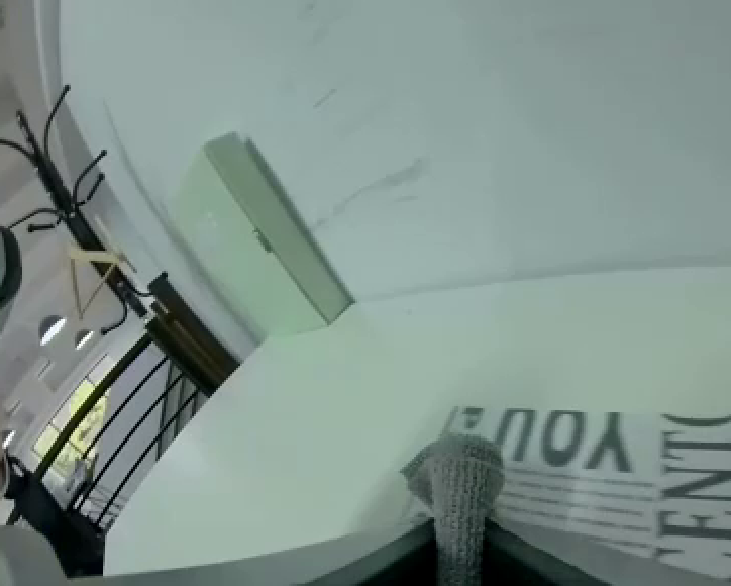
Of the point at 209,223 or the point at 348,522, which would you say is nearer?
the point at 348,522

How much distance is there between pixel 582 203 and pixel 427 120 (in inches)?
6.20

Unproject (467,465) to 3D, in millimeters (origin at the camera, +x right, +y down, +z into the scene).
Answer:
(30, 54, 82)

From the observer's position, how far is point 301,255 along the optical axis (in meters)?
0.500

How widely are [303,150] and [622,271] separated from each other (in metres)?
0.390

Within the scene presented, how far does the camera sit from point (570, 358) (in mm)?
168

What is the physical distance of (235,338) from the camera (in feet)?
4.149

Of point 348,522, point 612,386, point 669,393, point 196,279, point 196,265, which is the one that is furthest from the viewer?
point 196,279

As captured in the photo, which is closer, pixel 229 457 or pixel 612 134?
pixel 612 134

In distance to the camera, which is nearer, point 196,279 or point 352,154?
point 352,154

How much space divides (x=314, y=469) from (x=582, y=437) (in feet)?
0.726

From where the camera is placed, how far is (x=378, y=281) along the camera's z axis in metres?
0.455

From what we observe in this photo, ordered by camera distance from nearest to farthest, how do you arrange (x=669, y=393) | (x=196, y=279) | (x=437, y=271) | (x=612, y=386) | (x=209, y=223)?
(x=669, y=393) → (x=612, y=386) → (x=437, y=271) → (x=209, y=223) → (x=196, y=279)

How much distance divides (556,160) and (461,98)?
96mm

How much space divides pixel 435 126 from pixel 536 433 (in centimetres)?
27.3

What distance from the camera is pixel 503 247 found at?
0.289 m

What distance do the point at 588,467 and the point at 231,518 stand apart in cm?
32.3

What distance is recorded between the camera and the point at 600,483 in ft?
0.226

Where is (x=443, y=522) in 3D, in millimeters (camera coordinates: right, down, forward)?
(20, 70, 75)

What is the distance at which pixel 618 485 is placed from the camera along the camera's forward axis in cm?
6.4

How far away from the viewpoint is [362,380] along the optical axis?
12.13 inches

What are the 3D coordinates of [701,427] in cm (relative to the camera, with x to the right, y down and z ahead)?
(11.6, 4.1, 5.8)

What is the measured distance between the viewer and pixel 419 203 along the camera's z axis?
0.335 meters
